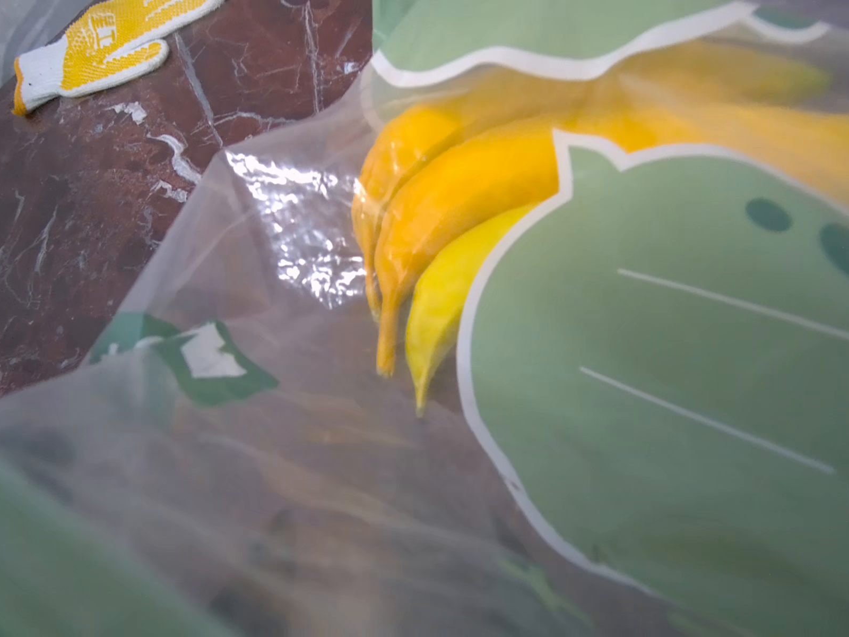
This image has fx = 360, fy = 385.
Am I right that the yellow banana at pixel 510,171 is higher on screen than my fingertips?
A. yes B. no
A
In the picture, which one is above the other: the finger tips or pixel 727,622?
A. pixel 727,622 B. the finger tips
B
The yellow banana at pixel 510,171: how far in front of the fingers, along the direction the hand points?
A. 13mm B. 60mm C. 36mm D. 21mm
B
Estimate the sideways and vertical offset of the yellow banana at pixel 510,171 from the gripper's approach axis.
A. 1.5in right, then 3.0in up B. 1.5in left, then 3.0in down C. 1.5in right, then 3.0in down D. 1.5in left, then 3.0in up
A
